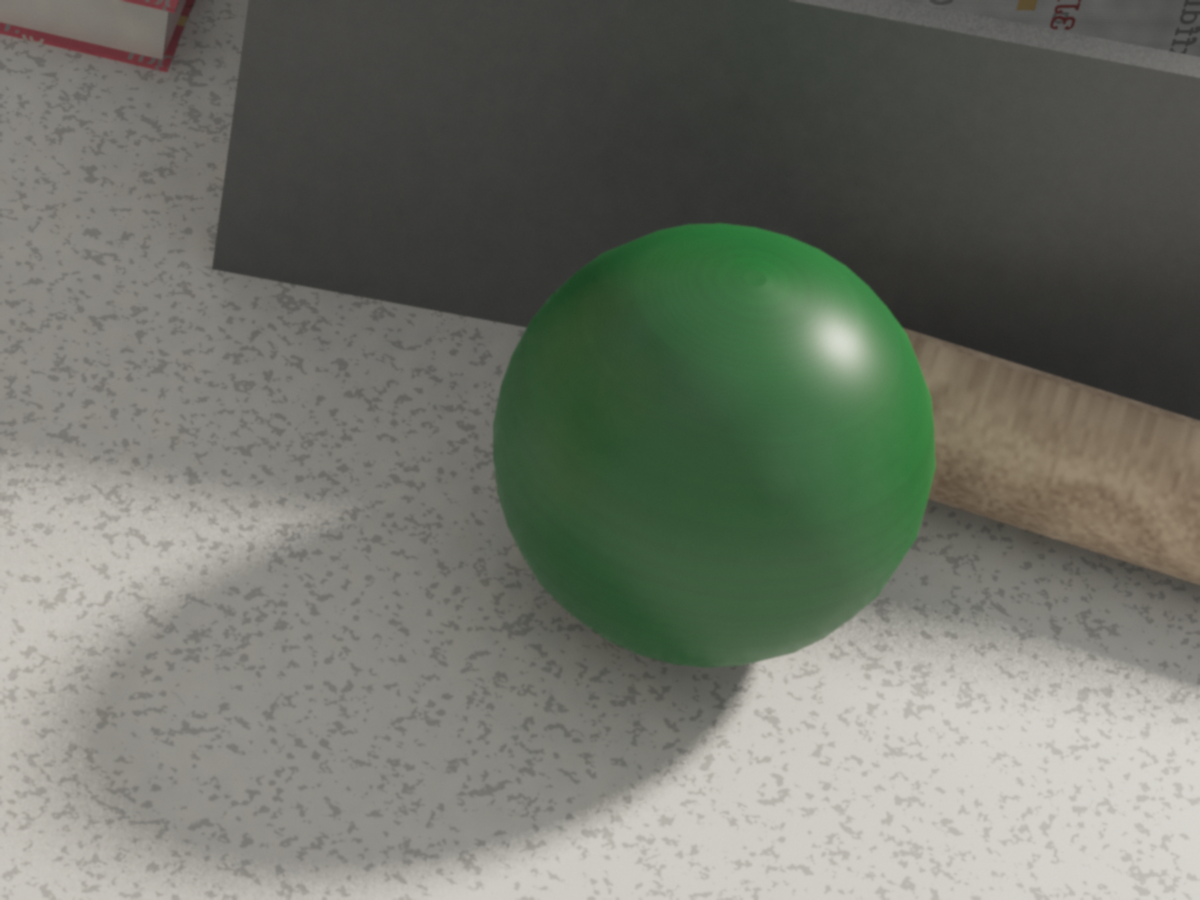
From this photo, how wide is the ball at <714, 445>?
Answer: 2.6 inches
